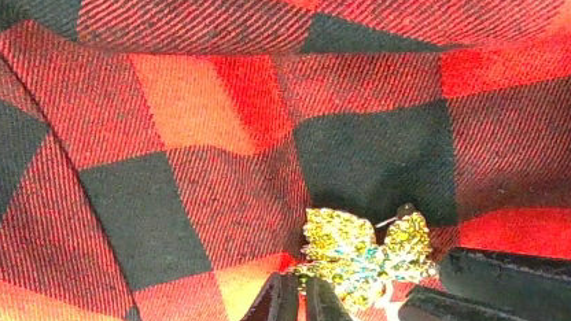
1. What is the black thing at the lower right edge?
Probably a gripper finger
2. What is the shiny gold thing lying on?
Checked fabric
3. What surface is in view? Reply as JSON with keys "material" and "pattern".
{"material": "fabric", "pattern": "checked"}
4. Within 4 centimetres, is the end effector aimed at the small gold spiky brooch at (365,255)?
Yes.
